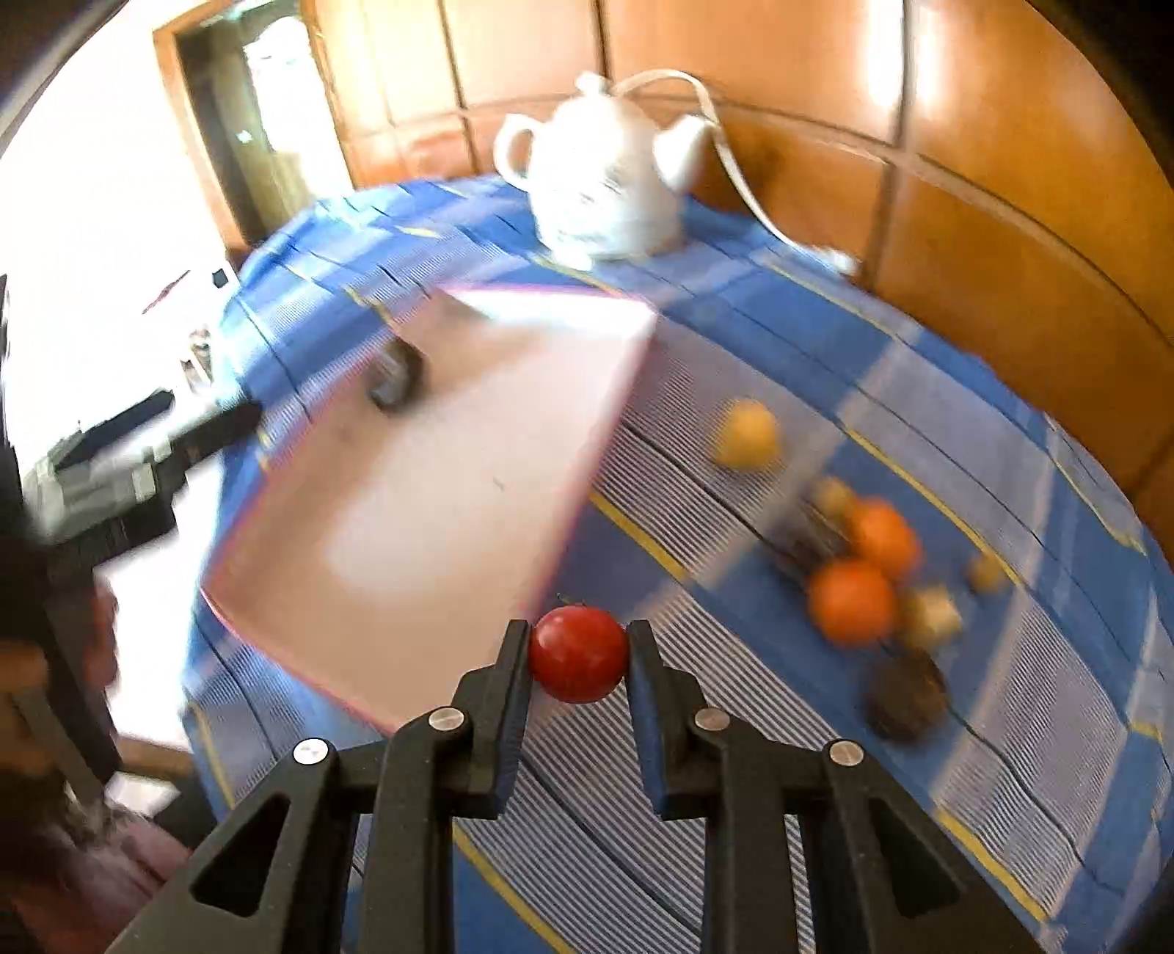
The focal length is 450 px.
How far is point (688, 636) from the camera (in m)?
0.196
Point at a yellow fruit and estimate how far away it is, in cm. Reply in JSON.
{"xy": [747, 435], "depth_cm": 22.8}
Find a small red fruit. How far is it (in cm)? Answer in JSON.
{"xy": [578, 654], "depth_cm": 10.6}
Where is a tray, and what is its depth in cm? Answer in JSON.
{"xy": [489, 453], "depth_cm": 26.2}
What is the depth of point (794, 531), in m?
0.188
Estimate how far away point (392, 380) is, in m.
0.280
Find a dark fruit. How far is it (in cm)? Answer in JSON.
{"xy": [907, 696], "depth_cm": 14.7}
